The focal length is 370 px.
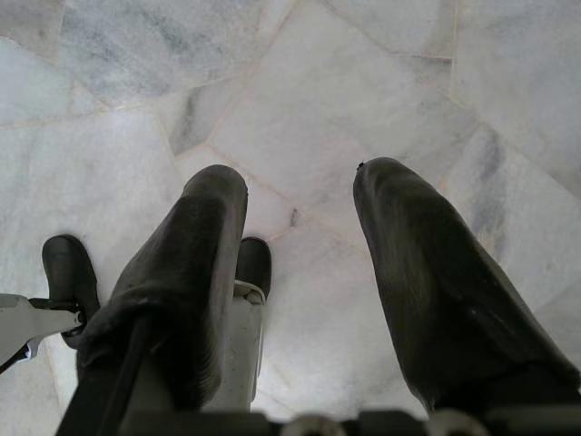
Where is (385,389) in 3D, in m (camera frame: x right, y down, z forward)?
(0.168, 0.311, 0.639)

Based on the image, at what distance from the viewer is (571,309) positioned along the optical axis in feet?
2.209

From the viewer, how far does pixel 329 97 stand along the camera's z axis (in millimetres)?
620

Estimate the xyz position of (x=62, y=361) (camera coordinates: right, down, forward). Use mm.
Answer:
(-391, 254, 620)

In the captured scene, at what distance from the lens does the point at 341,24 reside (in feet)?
2.023

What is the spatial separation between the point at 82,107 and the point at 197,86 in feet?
0.635

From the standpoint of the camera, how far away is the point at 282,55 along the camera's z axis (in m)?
0.613

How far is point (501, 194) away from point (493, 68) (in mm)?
224

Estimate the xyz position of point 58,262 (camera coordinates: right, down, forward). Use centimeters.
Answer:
(-37.2, 7.9, 58.1)

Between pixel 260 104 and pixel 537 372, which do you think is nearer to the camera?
pixel 537 372

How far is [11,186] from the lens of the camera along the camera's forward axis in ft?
1.971

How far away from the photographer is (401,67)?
0.626 meters

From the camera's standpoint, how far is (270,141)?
0.617 metres

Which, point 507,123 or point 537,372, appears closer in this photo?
point 537,372

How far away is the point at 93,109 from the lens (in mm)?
602

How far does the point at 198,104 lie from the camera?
60.9 cm

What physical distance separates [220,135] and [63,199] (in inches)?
11.14

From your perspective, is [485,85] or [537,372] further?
[485,85]

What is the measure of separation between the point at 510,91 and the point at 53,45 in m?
0.786

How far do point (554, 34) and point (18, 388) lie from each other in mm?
1121

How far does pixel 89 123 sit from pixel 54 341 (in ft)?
1.223
